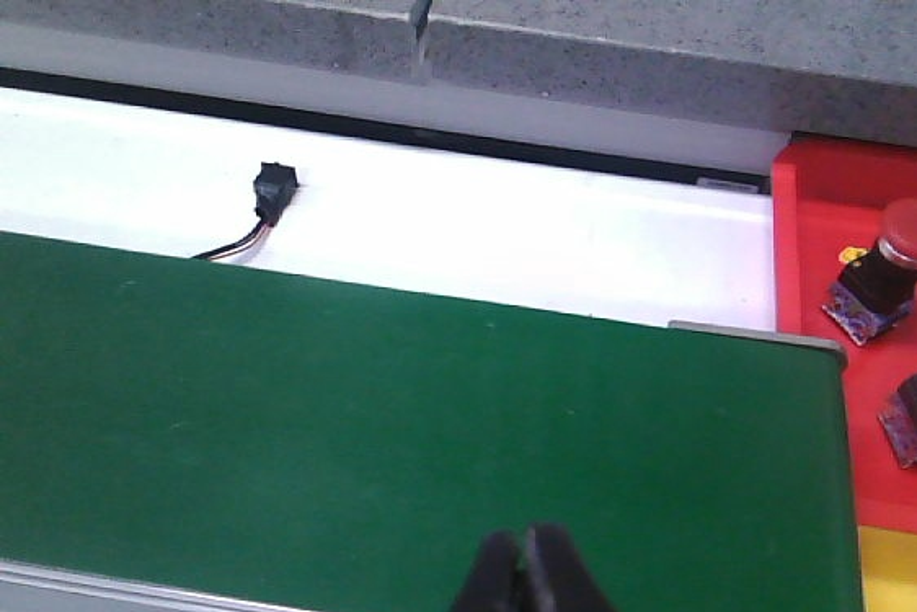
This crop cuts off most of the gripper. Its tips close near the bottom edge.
- How far are the tips of the gripper jaws from the red tray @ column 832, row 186? A rough figure will do.
- 446 mm
